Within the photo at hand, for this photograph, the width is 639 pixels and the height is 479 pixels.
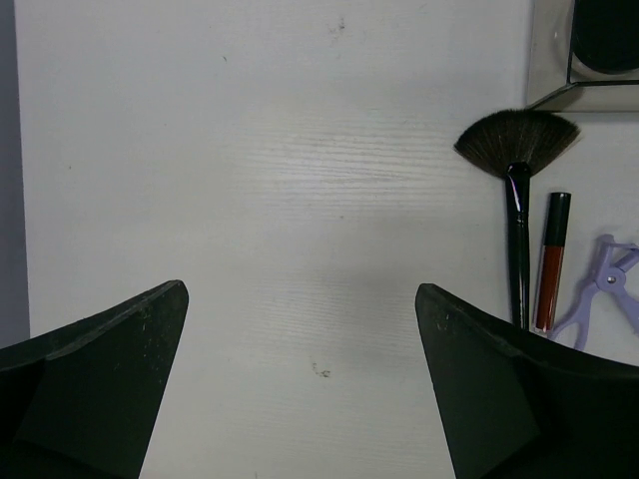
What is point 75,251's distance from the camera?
35.0 centimetres

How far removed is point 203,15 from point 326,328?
26.9 cm

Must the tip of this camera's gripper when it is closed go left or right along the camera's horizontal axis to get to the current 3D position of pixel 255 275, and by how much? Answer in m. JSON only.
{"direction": "left", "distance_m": 0.045}

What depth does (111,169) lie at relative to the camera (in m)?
0.334

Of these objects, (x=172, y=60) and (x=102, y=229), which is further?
(x=102, y=229)

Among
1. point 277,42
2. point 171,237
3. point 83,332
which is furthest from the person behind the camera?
point 171,237

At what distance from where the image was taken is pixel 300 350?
0.326 m

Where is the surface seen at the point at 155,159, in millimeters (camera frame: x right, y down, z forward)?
(-135, -73, 327)

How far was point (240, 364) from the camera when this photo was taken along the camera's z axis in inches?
13.23

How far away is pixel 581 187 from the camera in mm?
276

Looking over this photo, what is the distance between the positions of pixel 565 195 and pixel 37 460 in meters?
0.313

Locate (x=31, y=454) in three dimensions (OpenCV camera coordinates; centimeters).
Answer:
(-5.3, 3.9, 7.2)

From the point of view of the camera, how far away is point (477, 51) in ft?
0.907

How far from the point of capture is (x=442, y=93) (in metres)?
0.284

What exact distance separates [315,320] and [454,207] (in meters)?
0.141

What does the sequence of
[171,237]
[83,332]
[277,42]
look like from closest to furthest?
1. [83,332]
2. [277,42]
3. [171,237]

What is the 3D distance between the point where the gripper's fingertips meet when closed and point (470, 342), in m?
0.068

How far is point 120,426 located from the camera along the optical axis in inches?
3.98

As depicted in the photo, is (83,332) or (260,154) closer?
(83,332)

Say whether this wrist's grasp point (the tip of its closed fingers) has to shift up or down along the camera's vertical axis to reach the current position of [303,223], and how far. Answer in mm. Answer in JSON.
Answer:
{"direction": "up", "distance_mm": 35}

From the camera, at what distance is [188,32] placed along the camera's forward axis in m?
0.309

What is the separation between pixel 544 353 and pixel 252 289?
0.266 m

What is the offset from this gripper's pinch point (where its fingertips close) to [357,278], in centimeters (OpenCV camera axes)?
(3.9, 0.9, 16.1)

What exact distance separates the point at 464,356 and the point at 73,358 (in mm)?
93

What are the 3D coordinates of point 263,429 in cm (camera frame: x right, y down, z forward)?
(-4.6, 16.1, 34.0)

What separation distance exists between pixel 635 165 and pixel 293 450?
34.5 centimetres

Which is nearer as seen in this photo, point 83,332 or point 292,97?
point 83,332
